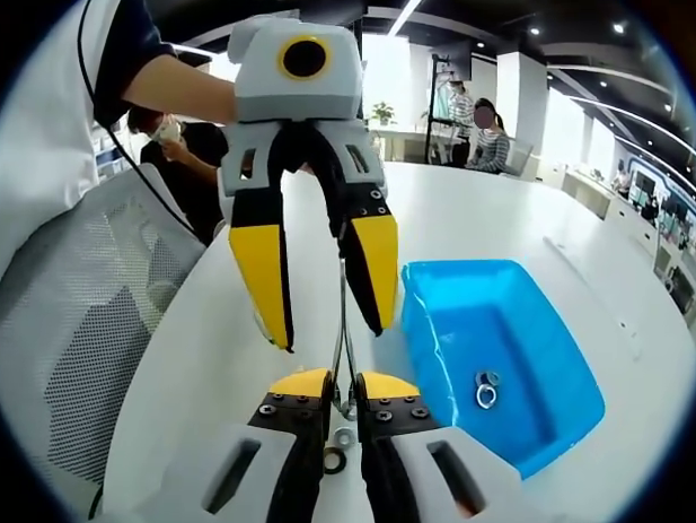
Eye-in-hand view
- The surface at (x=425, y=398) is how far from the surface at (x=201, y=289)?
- approx. 24.4 cm
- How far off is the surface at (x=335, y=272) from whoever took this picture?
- approx. 25.8 cm
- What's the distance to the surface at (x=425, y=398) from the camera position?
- approx. 12.9 cm
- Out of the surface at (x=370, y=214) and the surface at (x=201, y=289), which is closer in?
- the surface at (x=370, y=214)
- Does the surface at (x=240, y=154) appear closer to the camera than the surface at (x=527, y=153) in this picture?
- yes
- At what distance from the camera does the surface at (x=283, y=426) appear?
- approx. 6.0 cm
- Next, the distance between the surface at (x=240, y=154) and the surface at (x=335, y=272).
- approx. 17.0 cm
